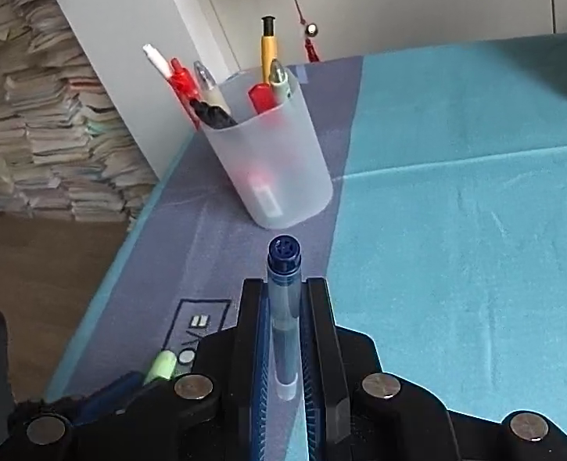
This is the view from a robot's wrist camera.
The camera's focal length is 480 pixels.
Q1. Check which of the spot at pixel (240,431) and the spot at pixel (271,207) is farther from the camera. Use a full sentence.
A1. Of the spot at pixel (240,431) and the spot at pixel (271,207), the one farther from the camera is the spot at pixel (271,207).

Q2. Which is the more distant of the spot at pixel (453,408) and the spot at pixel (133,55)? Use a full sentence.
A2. Checking the spot at pixel (453,408) against the spot at pixel (133,55), the farther from the camera turns out to be the spot at pixel (133,55).

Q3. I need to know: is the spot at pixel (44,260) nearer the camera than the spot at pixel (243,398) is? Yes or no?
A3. No

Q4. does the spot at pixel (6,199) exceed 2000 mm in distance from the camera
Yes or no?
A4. No

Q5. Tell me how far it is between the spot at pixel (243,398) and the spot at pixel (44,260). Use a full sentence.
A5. The vector from the spot at pixel (243,398) to the spot at pixel (44,260) has a length of 1438 mm.

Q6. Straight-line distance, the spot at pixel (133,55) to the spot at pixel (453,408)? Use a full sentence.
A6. Measured in 3D, the distance from the spot at pixel (133,55) to the spot at pixel (453,408) is 739 mm.

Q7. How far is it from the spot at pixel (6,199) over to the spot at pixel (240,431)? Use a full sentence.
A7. Measured point to point, the spot at pixel (6,199) and the spot at pixel (240,431) are 1725 mm apart.

